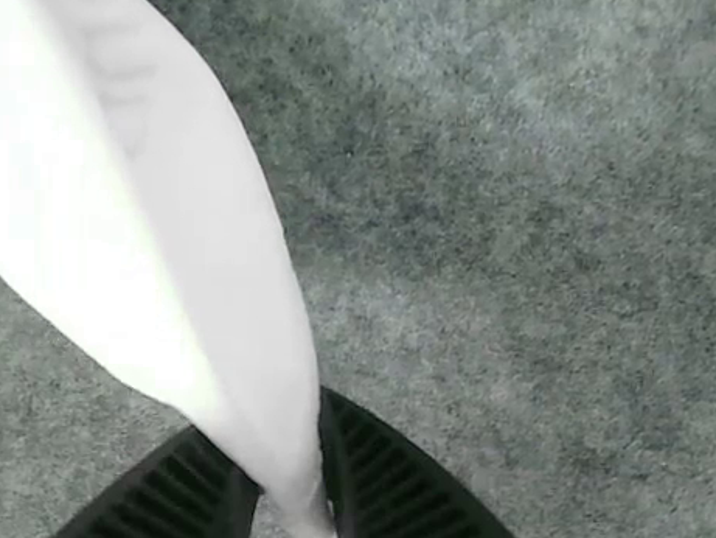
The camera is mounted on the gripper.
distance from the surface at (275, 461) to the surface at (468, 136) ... 9.9 cm
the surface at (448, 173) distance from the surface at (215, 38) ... 6.5 cm
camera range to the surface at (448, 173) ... 17.9 cm
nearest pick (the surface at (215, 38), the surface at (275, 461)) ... the surface at (275, 461)
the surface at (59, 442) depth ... 19.3 cm
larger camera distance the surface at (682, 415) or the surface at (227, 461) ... the surface at (682, 415)
